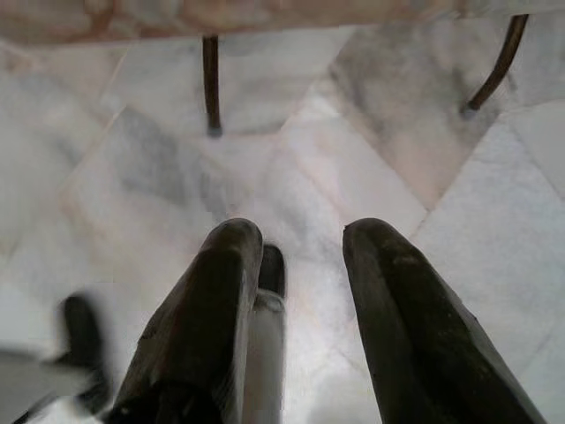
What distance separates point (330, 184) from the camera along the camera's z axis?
65.3 centimetres

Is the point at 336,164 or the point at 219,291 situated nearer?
the point at 219,291

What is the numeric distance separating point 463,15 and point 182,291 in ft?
1.47

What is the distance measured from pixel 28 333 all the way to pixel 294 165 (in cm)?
55.2

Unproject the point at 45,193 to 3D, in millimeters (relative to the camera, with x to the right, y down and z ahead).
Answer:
(-415, -30, 633)

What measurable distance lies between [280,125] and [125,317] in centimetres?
44.0

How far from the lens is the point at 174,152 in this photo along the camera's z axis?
64.3 centimetres

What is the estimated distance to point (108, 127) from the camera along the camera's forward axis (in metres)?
0.64

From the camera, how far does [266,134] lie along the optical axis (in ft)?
2.13

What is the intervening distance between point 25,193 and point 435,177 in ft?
2.43

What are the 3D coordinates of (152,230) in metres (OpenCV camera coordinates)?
(-0.229, 0.036, 0.641)

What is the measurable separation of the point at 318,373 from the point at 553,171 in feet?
1.89

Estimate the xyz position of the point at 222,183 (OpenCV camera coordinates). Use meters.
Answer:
(-0.103, -0.049, 0.647)

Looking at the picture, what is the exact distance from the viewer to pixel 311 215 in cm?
65.1

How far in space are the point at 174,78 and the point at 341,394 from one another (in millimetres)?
645

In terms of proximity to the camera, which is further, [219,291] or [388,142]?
[388,142]

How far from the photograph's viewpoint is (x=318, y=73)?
654 millimetres

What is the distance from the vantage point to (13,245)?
62.9 cm

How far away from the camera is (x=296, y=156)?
0.65 metres

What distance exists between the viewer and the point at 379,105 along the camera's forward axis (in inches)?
25.88
